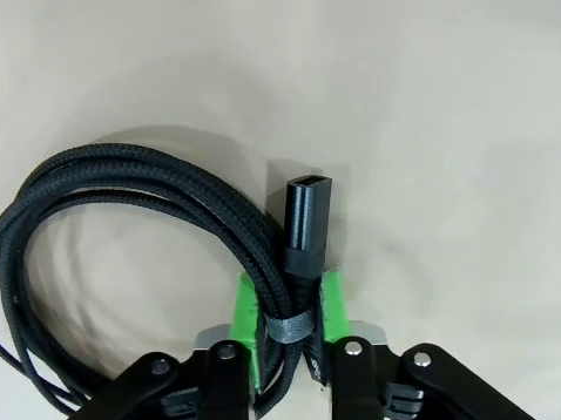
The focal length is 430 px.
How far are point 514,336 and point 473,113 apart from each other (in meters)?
0.108

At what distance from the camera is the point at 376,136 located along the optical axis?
135 millimetres

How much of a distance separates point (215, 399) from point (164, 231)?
7.4 centimetres

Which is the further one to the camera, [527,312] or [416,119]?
[527,312]

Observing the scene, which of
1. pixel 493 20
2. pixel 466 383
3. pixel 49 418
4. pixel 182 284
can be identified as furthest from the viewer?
pixel 49 418

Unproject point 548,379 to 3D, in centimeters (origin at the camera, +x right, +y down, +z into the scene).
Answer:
(14.2, 9.2, 18.3)

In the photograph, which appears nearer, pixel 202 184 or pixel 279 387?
pixel 202 184

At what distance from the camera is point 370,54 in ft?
0.410

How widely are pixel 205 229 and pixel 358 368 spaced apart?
66 mm

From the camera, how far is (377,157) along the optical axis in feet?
0.453

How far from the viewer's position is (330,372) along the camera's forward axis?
0.098 metres

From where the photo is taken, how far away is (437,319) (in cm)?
16.4

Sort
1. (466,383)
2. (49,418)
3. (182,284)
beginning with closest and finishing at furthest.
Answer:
(466,383), (182,284), (49,418)

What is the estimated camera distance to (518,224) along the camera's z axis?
0.148 meters

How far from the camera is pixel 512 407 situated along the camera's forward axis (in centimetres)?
8.1

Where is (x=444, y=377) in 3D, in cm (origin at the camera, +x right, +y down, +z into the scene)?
(4.0, 4.1, 9.4)

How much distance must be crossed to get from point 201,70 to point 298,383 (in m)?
0.134

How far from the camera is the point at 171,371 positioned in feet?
0.323

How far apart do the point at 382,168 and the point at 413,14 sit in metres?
0.052

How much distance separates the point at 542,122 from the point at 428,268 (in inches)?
2.76

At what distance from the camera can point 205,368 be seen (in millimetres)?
101

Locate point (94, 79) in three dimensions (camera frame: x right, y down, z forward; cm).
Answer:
(-6.2, -4.3, 12.8)
